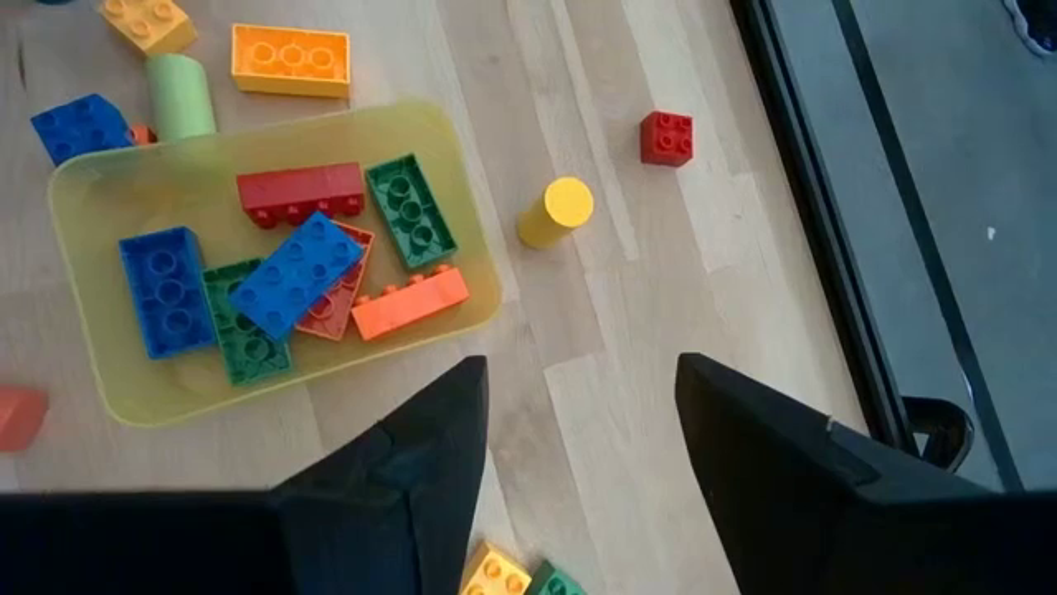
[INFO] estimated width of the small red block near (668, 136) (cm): 3.7
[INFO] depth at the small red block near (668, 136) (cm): 37.5
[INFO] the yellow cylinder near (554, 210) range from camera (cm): 30.2
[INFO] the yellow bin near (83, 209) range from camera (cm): 26.4
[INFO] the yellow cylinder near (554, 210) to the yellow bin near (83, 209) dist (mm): 239
